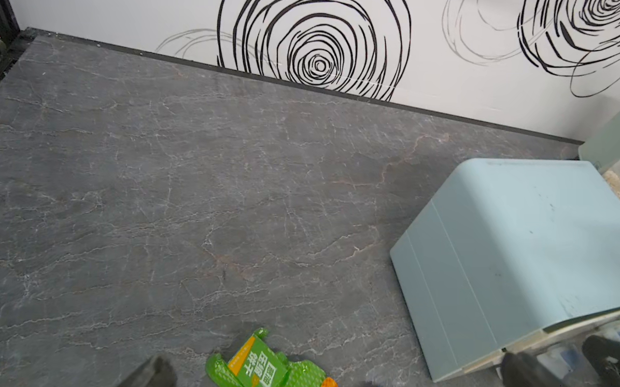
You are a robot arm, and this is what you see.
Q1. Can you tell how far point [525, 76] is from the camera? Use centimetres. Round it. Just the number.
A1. 62

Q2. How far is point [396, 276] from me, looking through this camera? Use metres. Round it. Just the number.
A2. 0.39

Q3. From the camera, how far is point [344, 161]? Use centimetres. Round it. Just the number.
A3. 48

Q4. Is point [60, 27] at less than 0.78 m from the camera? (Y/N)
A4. Y

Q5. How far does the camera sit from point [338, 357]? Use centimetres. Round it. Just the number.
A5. 34

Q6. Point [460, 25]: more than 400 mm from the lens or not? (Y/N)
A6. Y

